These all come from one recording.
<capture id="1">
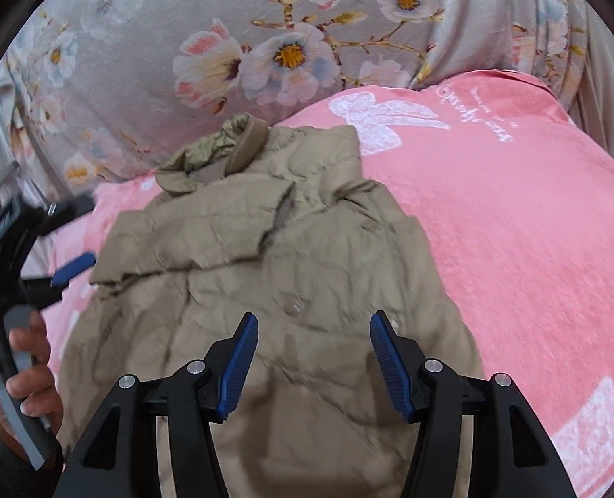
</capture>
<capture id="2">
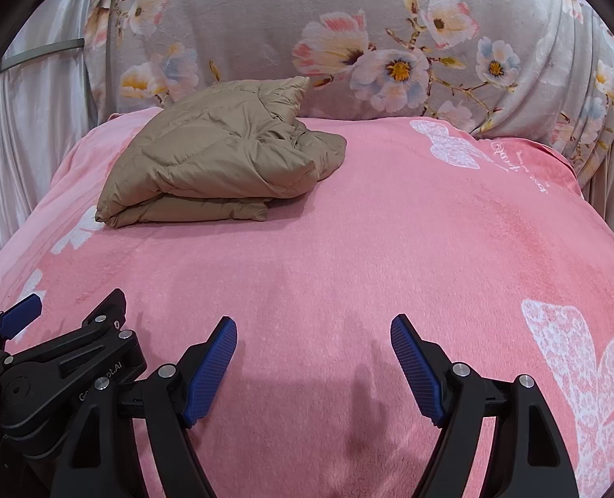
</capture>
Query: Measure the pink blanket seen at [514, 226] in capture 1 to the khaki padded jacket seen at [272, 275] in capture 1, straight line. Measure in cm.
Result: 24.1cm
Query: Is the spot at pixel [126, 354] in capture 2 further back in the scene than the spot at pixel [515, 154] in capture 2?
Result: no
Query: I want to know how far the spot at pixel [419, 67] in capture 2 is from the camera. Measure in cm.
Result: 46.9cm
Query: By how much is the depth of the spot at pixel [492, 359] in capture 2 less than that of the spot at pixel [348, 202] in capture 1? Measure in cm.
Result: 12.1cm
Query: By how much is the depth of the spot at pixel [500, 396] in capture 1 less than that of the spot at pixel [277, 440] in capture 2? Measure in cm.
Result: 4.9cm
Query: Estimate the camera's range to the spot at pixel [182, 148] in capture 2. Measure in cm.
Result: 20.5cm
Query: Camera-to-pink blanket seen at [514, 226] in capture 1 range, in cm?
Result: 18.6cm
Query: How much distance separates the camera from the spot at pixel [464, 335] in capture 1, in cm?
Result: 12.1cm
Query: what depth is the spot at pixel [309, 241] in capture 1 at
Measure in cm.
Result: 21.7cm
